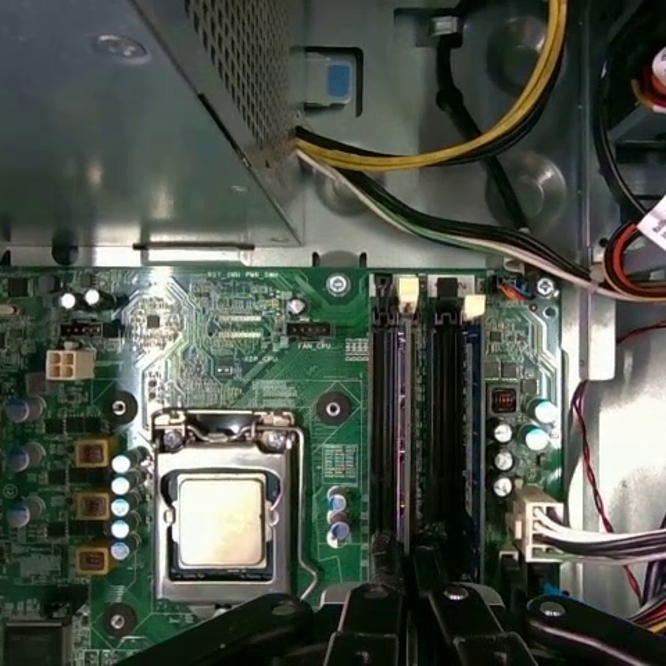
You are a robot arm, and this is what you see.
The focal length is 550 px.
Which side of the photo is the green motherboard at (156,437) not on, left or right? Right.
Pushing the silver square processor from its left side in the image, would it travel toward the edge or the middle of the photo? The middle.
